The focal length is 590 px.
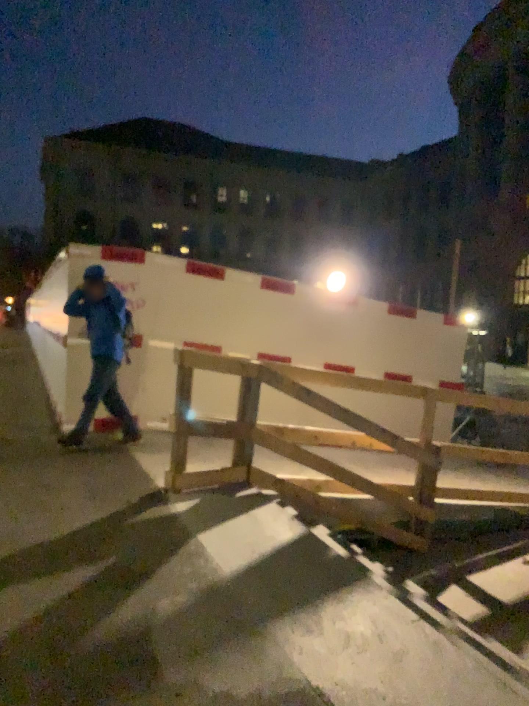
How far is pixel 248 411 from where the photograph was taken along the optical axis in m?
4.75

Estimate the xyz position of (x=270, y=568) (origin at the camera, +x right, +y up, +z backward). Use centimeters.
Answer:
(3, -118, -314)

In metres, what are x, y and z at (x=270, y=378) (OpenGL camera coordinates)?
(0.05, -0.26, -4.69)

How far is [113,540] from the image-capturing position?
3.48 metres

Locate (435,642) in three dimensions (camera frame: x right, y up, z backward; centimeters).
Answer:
(72, -124, -247)

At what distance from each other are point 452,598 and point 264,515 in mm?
1652

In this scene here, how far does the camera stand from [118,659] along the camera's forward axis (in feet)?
7.60

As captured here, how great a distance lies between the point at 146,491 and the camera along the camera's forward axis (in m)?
4.42

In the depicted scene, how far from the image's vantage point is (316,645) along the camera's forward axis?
2.42 m

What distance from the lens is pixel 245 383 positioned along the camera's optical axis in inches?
185

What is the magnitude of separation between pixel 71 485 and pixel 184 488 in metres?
0.87

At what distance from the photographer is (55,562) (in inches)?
125

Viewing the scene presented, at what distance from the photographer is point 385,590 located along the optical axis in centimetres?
301

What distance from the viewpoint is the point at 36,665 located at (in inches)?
89.3

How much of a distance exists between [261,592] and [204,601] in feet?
0.94
